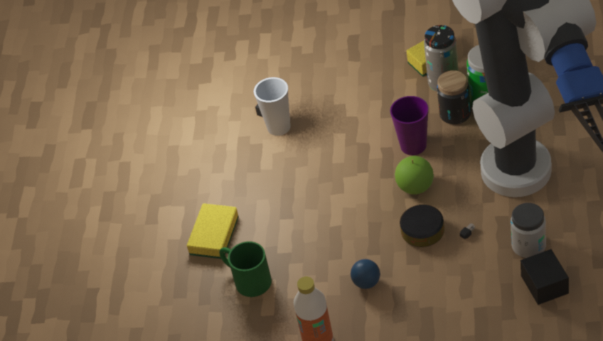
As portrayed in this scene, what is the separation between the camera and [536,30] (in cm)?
262.1

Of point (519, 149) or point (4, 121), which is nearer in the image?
point (519, 149)

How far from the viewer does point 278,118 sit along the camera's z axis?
3.073 m

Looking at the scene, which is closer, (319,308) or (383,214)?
(319,308)

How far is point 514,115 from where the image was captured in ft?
9.101

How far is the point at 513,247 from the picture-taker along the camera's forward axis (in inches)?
111.03

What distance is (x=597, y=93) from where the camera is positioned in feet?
8.493

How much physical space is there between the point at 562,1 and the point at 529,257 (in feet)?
1.567

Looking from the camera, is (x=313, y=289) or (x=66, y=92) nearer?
(x=313, y=289)

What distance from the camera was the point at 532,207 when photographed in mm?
2771

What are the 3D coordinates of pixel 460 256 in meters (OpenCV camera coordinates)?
(0.304, 0.165, 2.839)

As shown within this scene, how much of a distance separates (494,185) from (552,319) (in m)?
0.325

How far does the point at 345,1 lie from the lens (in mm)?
3366

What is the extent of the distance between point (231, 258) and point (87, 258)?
0.325 m

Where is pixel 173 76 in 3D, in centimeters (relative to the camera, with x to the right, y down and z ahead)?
(-28.2, -20.8, 328.0)

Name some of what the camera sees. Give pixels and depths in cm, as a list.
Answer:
- bottle [312, 312]: 264.1 cm
- ball [365, 273]: 277.9 cm

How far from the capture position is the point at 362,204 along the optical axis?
2.959m

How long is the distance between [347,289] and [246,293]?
0.634 ft
